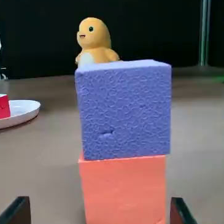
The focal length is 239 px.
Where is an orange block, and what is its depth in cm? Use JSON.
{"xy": [123, 193], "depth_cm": 17.1}
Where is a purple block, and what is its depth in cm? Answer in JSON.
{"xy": [123, 109], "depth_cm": 15.2}
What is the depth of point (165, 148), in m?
0.164
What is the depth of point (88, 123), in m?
0.153
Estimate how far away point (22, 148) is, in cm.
35.6
